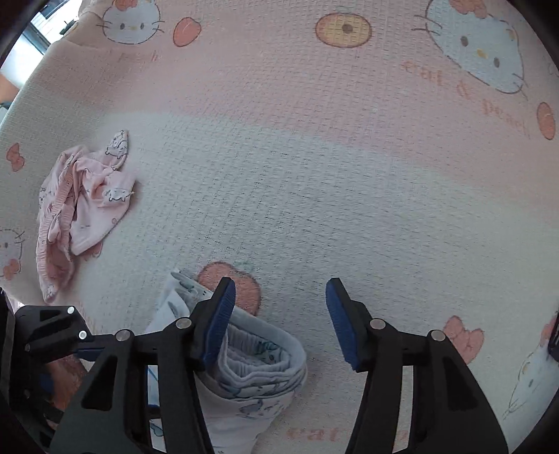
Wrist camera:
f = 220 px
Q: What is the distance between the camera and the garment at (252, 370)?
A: About 9.6 centimetres
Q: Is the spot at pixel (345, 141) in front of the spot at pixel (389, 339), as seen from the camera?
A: No
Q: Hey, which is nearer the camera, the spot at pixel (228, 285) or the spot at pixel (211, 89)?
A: The spot at pixel (228, 285)
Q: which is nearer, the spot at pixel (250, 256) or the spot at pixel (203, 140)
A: The spot at pixel (250, 256)
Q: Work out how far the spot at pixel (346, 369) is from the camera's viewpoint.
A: About 12.0 centimetres
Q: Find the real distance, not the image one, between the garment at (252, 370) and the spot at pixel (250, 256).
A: About 8.2 centimetres
